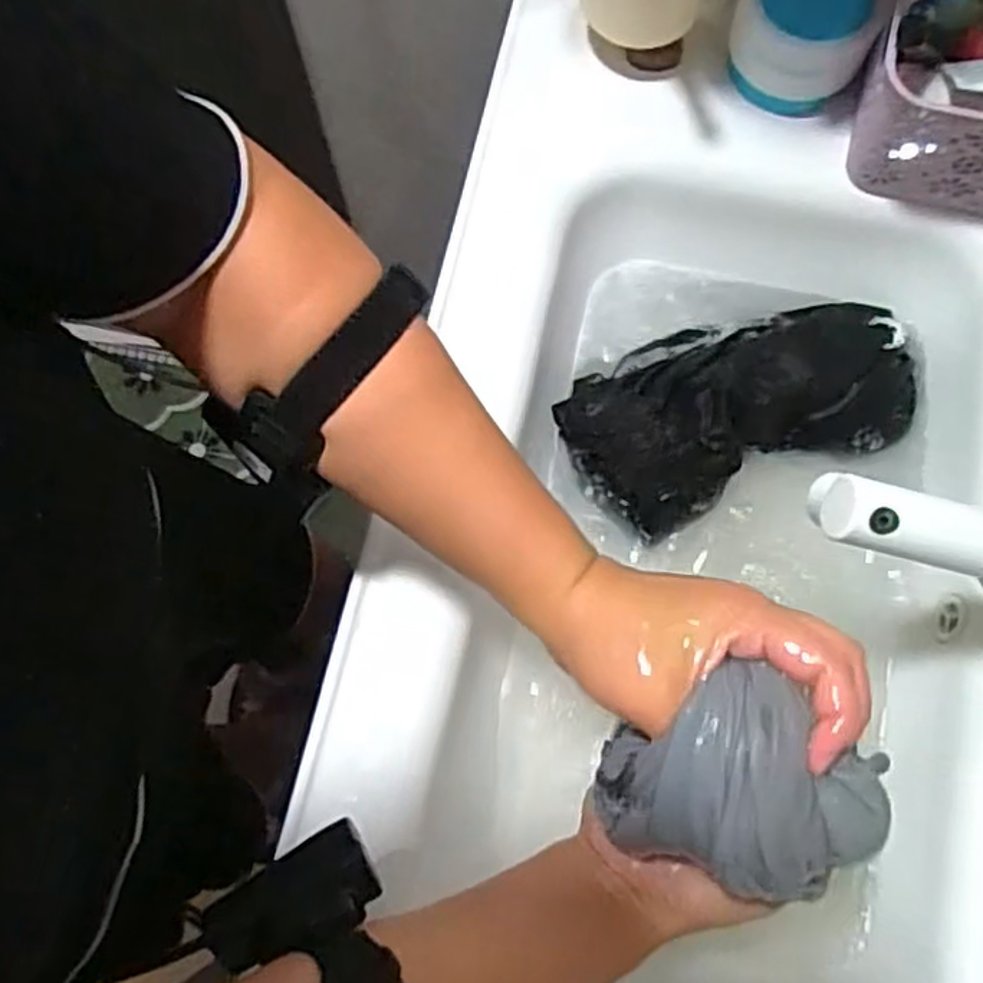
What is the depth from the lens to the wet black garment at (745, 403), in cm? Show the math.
Edge pixels: (576, 472), (906, 335)
Actual span across the view ≈ 24.7 cm
Apparent span = √((906 − 576)² + (472 − 335)²) = 357 px
Focal length ≈ 870 px
Distance = focal length × actual span ÷ apparent span = 870 × 24.7 ÷ 357 = 60.2 cm
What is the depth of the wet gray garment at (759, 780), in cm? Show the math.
Edge pixels: (591, 792), (887, 794)
Actual span across the view ≈ 11.5 cm
Apparent span = √((887 − 591)² + (794 − 792)²) = 296 px
Distance = focal length × actual span ÷ apparent span = 870 × 11.5 ÷ 296 = 33.8 cm
